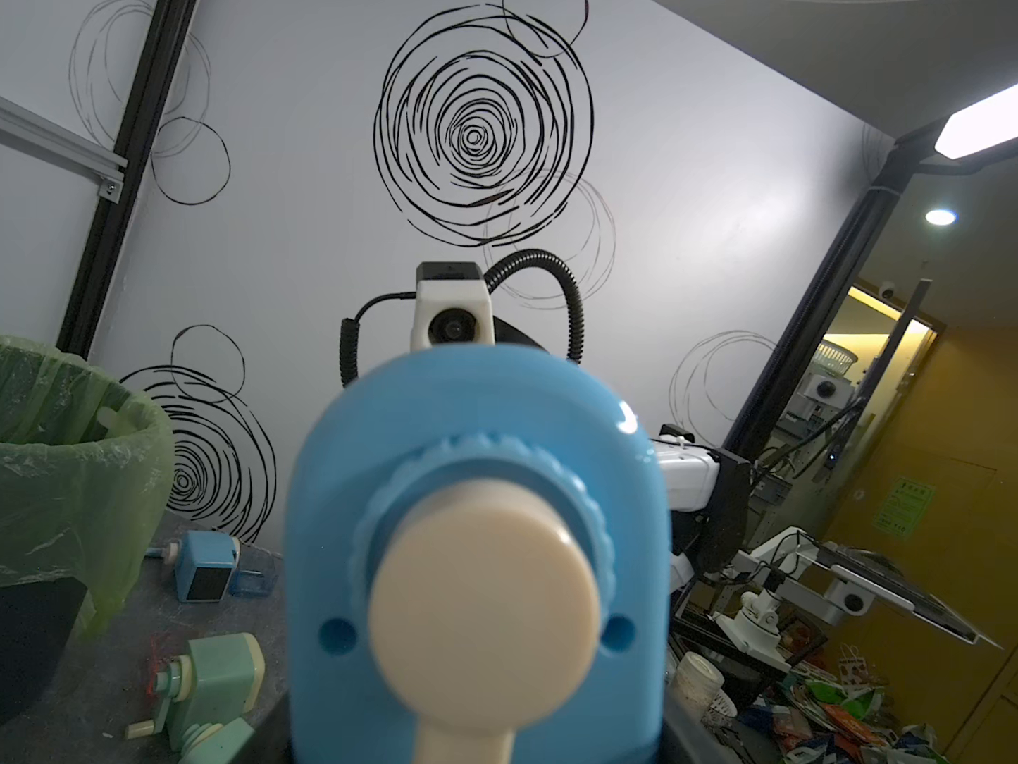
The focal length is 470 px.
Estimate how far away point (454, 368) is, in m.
0.07
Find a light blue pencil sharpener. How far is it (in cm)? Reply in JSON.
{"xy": [479, 534], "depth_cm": 5.6}
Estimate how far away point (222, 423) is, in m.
0.77
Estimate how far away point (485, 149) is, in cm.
70.1
